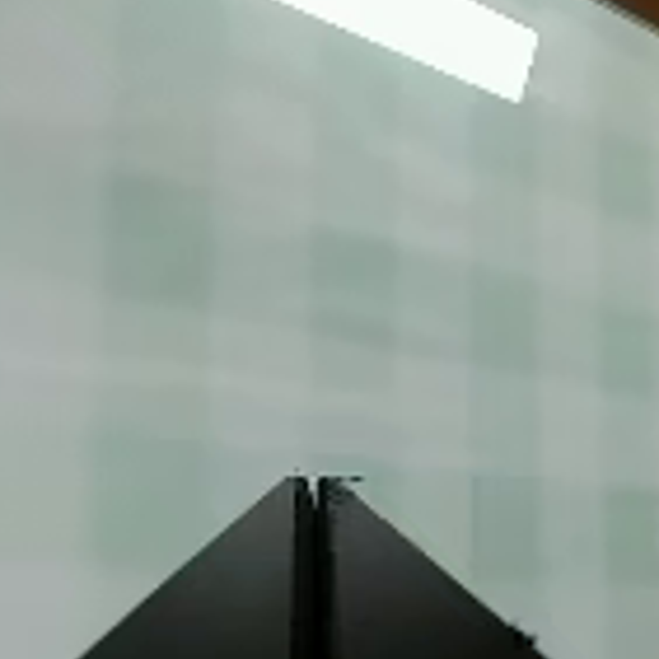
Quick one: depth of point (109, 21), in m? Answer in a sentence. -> The camera is separated from point (109, 21) by 0.348 metres.
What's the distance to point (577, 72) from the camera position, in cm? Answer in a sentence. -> Point (577, 72) lies at roughly 49.4 centimetres from the camera.
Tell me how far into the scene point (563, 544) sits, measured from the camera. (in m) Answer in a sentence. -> The distance from the camera to point (563, 544) is 0.449 metres.
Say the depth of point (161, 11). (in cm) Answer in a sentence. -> In this image, the depth of point (161, 11) is roughly 36.0 centimetres.
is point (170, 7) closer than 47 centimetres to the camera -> Yes.
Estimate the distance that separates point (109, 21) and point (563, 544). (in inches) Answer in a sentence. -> Point (109, 21) and point (563, 544) are 10.4 inches apart.
